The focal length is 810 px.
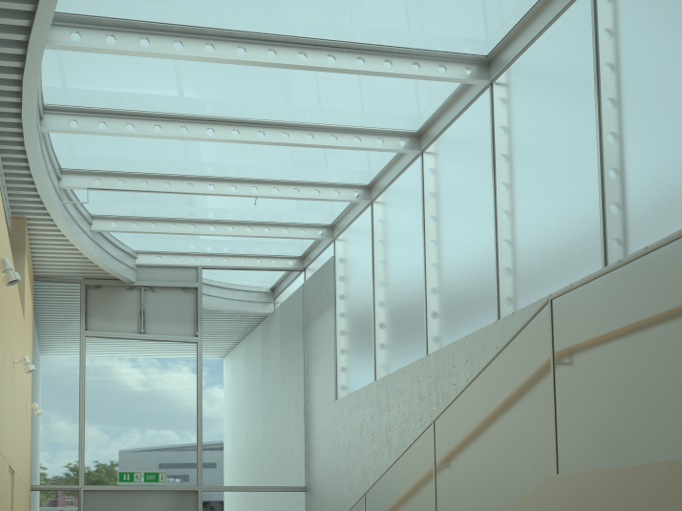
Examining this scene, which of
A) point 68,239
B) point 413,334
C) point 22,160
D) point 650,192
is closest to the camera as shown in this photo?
point 650,192

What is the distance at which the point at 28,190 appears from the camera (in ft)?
33.5

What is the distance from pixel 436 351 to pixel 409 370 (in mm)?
800

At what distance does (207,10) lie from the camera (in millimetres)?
7955

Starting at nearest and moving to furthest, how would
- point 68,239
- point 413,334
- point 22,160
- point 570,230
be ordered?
point 570,230, point 22,160, point 413,334, point 68,239

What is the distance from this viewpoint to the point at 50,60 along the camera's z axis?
8484 millimetres

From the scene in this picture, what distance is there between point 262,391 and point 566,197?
318 inches

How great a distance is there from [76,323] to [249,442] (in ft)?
11.7

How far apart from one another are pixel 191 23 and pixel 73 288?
706 cm

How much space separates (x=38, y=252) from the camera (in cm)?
1258

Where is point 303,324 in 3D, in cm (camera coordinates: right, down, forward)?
(-69, 125, 1505)

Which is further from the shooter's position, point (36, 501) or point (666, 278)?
point (36, 501)

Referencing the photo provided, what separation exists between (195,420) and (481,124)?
23.9 feet

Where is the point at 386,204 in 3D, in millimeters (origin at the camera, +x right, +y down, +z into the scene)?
(616, -645, 11778)

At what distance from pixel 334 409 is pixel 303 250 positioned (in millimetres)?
3327

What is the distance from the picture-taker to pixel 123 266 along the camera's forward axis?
1389 centimetres

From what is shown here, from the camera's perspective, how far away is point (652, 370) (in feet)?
12.7

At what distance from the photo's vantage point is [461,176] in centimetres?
965

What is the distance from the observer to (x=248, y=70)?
9.01 meters

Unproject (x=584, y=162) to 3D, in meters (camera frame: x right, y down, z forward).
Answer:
(2.06, -0.74, 7.44)

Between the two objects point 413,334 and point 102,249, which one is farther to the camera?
point 102,249

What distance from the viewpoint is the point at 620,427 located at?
13.1ft

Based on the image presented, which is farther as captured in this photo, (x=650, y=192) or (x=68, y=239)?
(x=68, y=239)
